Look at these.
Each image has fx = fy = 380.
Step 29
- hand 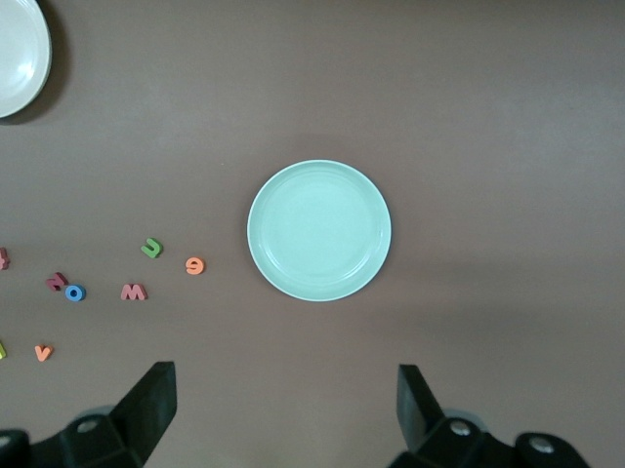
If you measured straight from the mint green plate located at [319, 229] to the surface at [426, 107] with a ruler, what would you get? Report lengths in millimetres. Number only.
225
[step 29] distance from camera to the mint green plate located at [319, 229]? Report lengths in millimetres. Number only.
543
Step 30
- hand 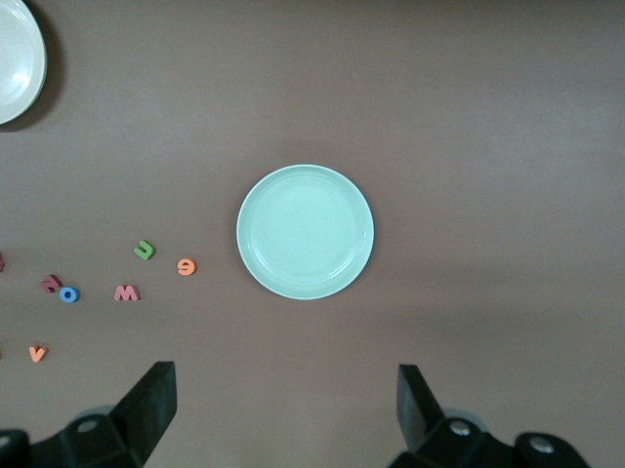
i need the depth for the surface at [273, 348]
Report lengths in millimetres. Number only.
604
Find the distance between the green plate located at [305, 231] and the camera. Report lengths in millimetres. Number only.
568
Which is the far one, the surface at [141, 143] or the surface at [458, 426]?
surface at [141, 143]
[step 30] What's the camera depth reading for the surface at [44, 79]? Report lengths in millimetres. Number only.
528
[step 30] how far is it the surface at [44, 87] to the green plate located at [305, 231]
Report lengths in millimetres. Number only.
429
